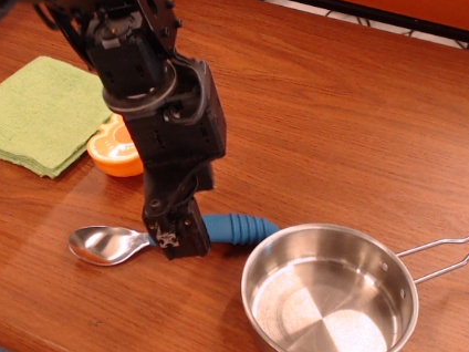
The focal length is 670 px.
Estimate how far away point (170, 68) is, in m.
0.34
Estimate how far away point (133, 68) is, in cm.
32.2
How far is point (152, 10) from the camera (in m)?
0.31
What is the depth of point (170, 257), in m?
0.39
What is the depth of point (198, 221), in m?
0.36
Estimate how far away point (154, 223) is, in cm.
36.1
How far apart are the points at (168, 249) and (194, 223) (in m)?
0.03
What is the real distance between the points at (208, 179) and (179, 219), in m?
0.08
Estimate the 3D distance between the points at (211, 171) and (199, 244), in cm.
6.5
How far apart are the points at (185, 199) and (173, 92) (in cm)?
6.1
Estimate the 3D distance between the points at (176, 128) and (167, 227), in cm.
5.1
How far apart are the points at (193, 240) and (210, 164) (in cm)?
6.0
